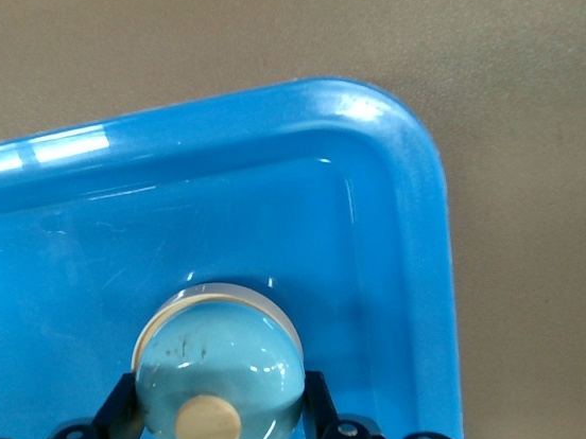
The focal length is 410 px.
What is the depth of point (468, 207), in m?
0.149
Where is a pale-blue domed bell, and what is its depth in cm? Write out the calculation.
Location: (217, 391)
Opposite edges: (136, 392), (302, 363)
Span in pixels = sqrt((302 - 136)**2 + (392 - 363)**2) = 169 px
True span ~ 5.3 cm
Distance = focal length * true span / span in pixels = 410 * 5.3 / 169 = 12.9 cm
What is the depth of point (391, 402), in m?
0.159
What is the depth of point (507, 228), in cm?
15.0
